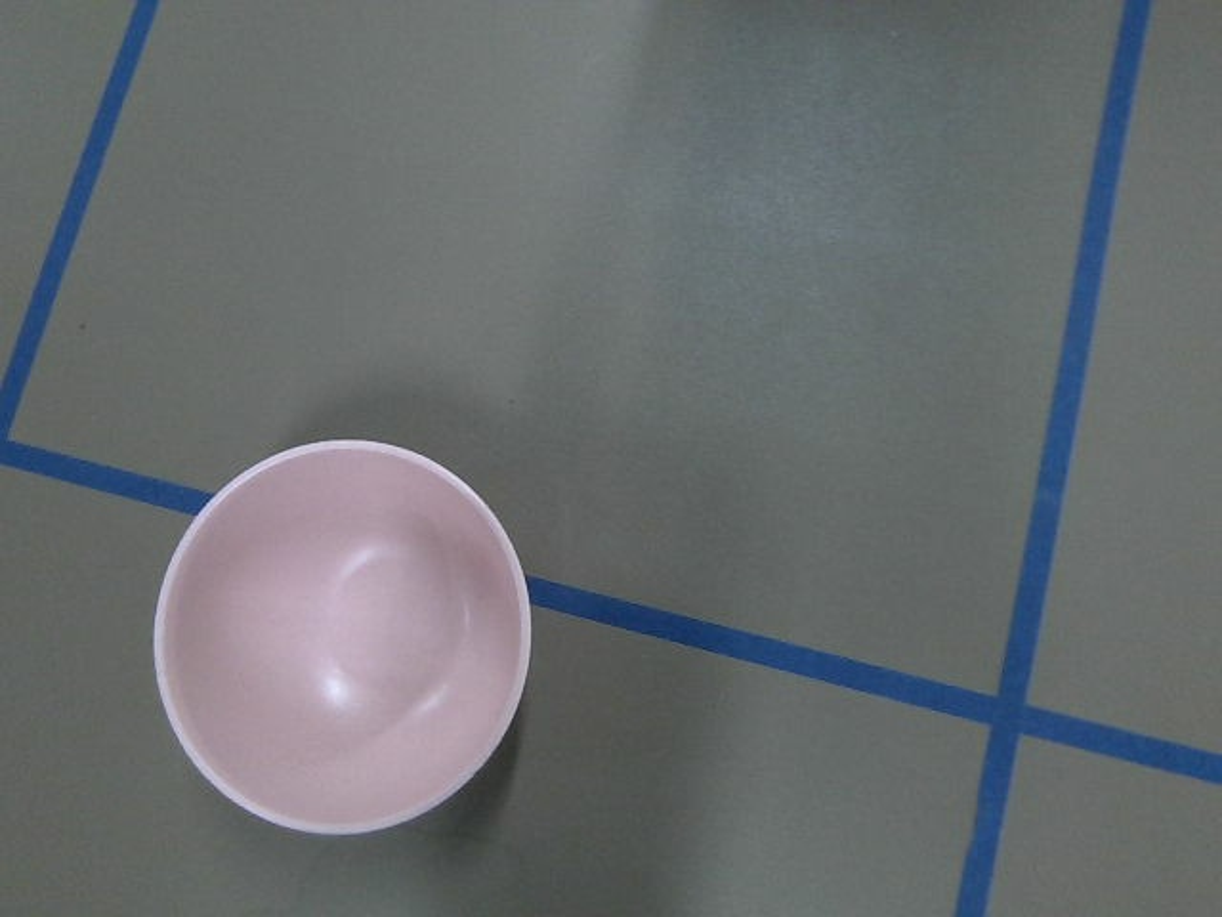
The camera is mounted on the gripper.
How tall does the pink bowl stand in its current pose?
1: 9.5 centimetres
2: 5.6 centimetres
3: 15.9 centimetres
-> 2
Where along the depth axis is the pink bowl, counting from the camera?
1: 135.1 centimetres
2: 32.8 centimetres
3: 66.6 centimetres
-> 2
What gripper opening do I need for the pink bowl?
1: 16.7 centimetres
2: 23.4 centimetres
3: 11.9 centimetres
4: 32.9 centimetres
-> 3
